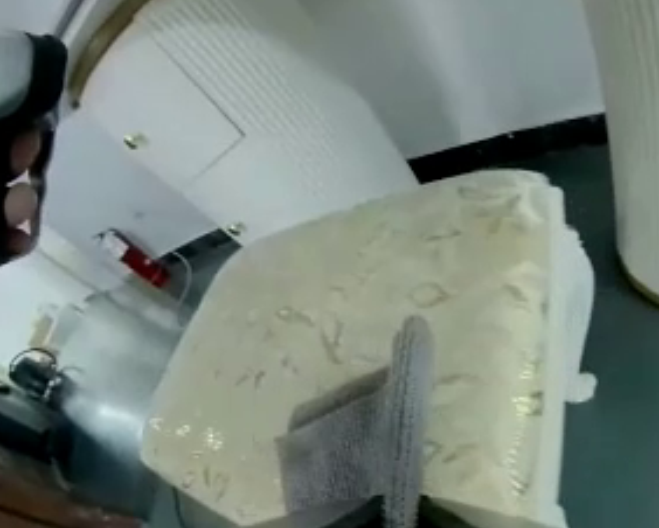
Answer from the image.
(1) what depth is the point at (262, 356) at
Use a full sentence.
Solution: The camera's distance to the point at (262, 356) comes out to 0.238 m.
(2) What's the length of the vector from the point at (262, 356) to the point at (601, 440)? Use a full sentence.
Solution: distance from the point at (262, 356) to the point at (601, 440) is roughly 0.487 m
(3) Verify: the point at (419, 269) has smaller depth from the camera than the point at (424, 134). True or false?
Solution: True.
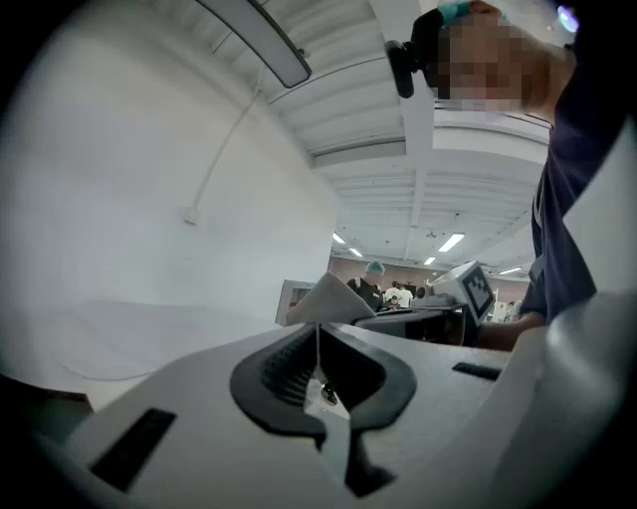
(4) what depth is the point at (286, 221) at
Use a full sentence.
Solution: The camera's distance to the point at (286, 221) comes out to 1.526 m.
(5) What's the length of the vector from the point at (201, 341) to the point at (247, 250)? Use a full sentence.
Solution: distance from the point at (201, 341) to the point at (247, 250) is roughly 0.758 m
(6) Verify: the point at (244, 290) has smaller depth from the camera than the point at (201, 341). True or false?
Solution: False.
